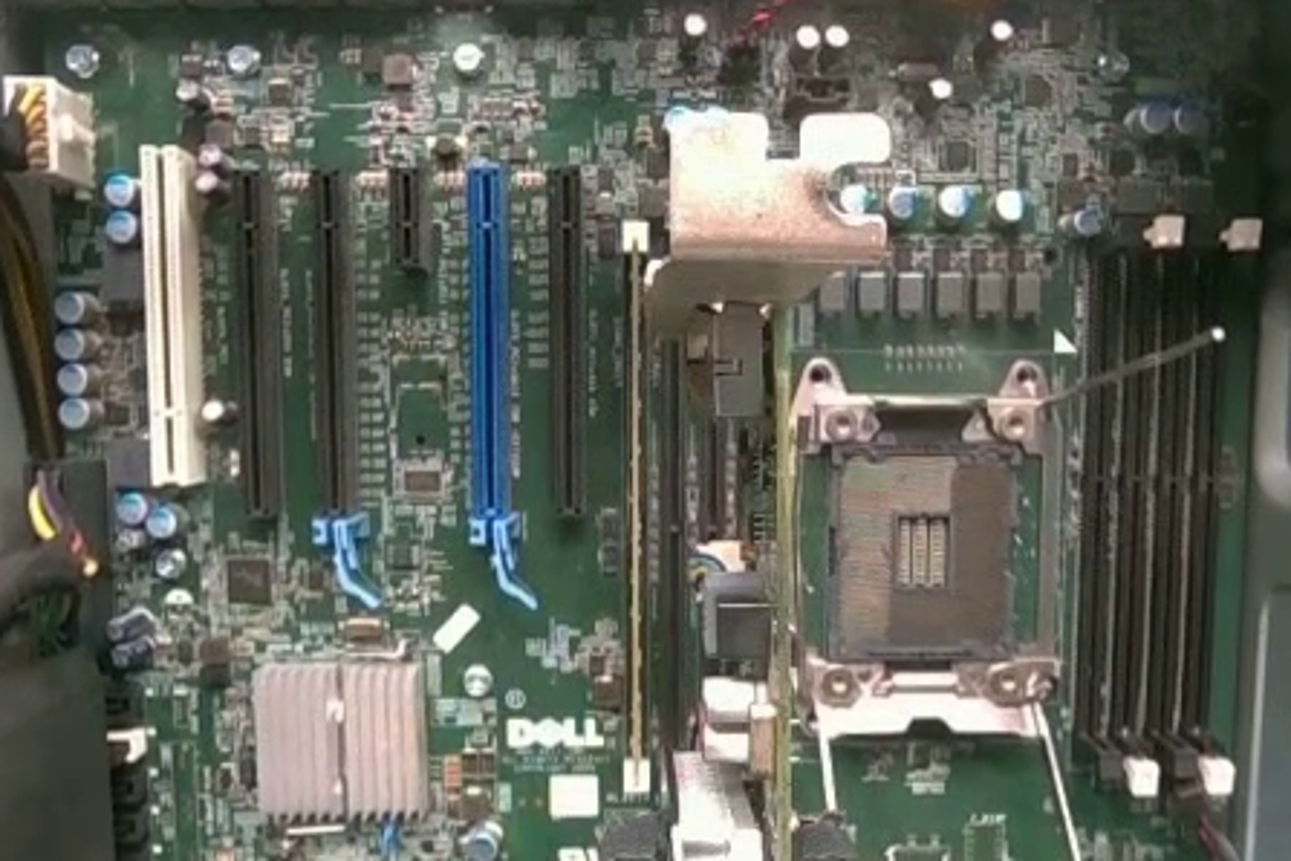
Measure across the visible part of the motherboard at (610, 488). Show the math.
Physical span ≈ 30.6 cm
Edge pixels: (114, 528), (1245, 437)
Span in pixels = sqrt((1245 - 114)^2 + (528 - 437)^2) = 1135 px
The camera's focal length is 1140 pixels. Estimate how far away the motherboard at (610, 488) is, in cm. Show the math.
Depth = focal length * physical span / span in pixels = 1140 * 30.6 / 1135 = 30.7 cm
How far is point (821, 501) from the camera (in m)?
0.31
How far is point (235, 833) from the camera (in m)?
0.31
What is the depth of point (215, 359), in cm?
30.0
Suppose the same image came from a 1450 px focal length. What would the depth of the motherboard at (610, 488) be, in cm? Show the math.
Depth = focal length * physical span / span in pixels = 1450 * 30.6 / 1135 = 39.1 cm
